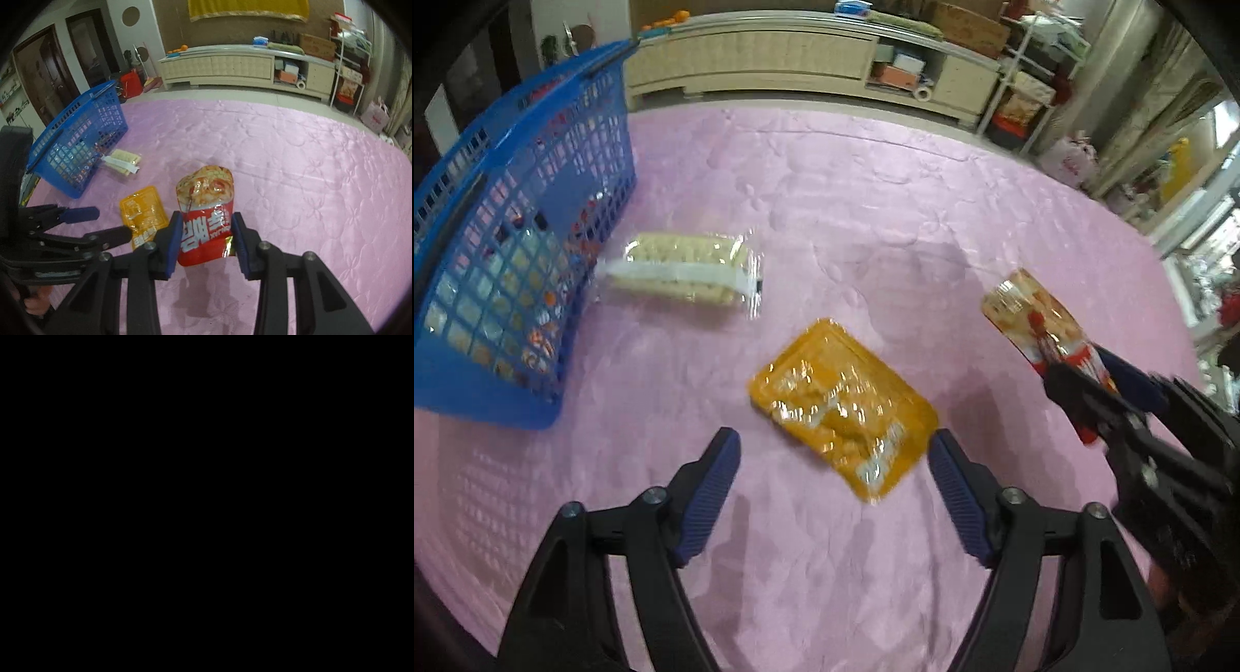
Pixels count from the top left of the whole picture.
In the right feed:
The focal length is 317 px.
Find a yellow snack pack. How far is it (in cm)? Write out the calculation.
Location: (840, 408)
Endpoints: (782, 351), (913, 467)
Span in pixels = sqrt((913 - 782)**2 + (467 - 351)**2) = 175 px
Real span ~ 9.4 cm
Distance from the camera = focal length * real span / span in pixels = 317 * 9.4 / 175 = 17.0 cm
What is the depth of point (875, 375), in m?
0.168
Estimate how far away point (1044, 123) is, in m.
0.947
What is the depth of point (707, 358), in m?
0.163
